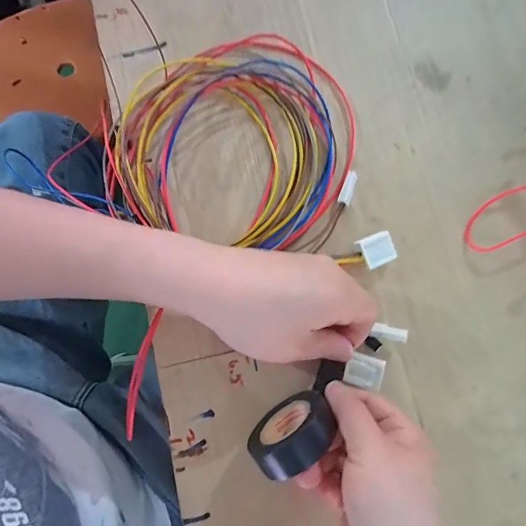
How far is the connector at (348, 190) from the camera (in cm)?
28.2
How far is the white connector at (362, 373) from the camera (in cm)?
24.8
